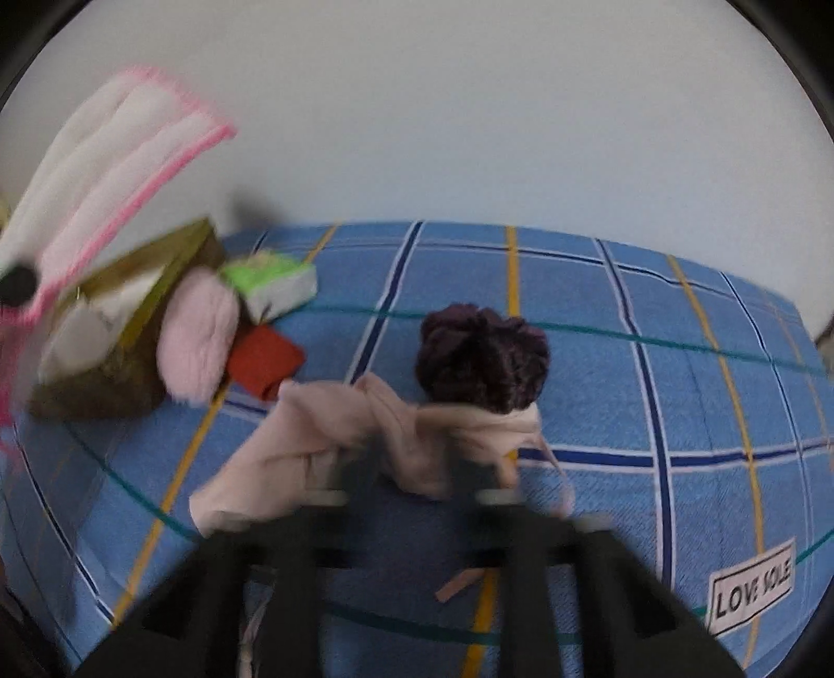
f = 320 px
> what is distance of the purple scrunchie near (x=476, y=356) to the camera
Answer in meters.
0.131
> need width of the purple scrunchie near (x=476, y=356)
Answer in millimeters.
57
